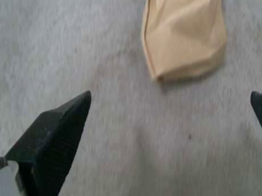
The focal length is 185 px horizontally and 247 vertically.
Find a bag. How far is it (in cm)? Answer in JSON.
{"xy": [185, 30], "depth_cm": 15.9}
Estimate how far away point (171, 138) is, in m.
0.172
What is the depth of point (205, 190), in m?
0.163
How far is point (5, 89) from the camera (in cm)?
17.7
